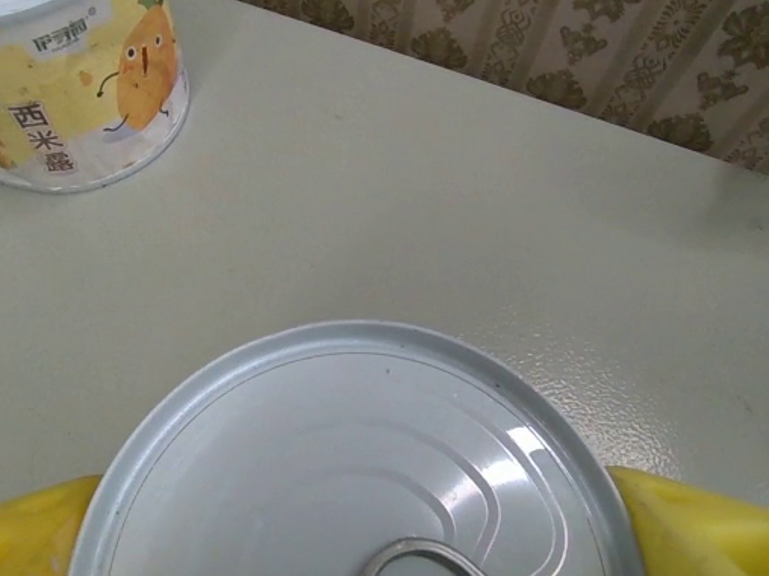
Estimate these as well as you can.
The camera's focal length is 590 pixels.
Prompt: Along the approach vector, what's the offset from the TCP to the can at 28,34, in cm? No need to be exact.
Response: The approach-axis offset between the TCP and the can at 28,34 is 7 centimeters.

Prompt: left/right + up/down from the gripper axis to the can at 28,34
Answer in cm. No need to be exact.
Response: To line the gripper up with the can at 28,34 in its own frame, it should move 7 centimeters left and 7 centimeters up.

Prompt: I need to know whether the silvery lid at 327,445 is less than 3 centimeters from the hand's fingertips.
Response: Yes.

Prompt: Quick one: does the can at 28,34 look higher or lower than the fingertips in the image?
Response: The can at 28,34 is higher in the image.

